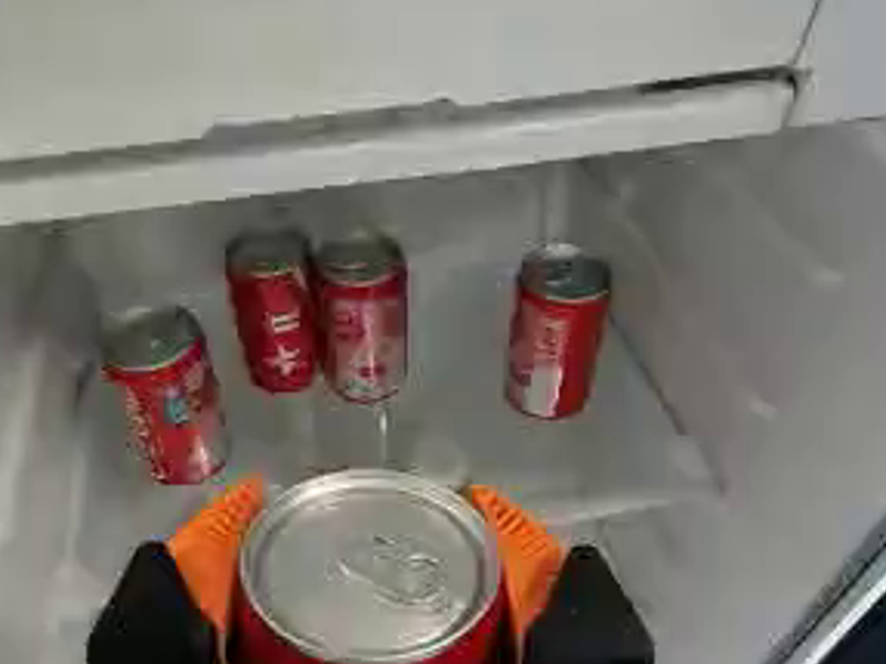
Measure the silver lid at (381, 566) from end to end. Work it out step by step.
True span ≈ 5.5 cm
Edges: (242, 566), (498, 566)
Apparent span = 498 - 242 = 256 px
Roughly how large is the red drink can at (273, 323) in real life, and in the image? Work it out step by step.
True span ≈ 10.4 cm
Edges: (263, 233), (282, 390)
Apparent span = √((282 - 263)² + (390 - 233)²) = 158 px
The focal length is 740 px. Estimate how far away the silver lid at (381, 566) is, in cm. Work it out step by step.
Depth = focal length × true span / apparent span = 740 × 5.5 / 256 = 15.9 cm
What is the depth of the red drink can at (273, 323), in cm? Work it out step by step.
Depth = focal length × true span / apparent span = 740 × 10.4 / 158 = 48.7 cm
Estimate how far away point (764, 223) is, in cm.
36.1
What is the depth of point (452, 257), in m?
0.620
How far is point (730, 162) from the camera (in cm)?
37.9
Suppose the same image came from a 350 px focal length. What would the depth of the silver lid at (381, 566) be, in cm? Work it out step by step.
Depth = focal length × true span / apparent span = 350 × 5.5 / 256 = 7.5 cm
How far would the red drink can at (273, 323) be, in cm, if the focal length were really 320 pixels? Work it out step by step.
Depth = focal length × true span / apparent span = 320 × 10.4 / 158 = 21.1 cm
